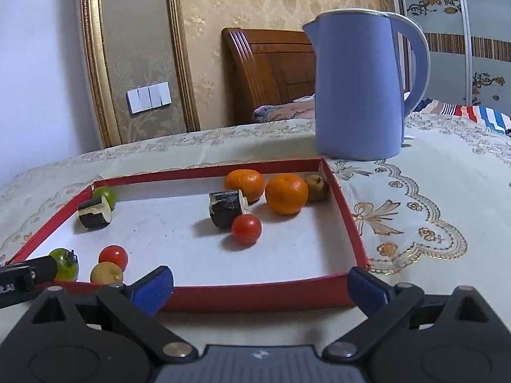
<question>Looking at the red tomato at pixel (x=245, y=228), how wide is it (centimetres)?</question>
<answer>Somewhere near 2.7 centimeters.</answer>
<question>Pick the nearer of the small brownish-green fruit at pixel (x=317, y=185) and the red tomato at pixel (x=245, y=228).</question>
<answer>The red tomato, it seems.</answer>
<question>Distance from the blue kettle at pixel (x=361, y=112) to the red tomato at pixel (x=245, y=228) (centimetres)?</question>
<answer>About 26.4 centimeters, straight-line.</answer>
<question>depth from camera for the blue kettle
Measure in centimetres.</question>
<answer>About 38.1 centimeters.</answer>
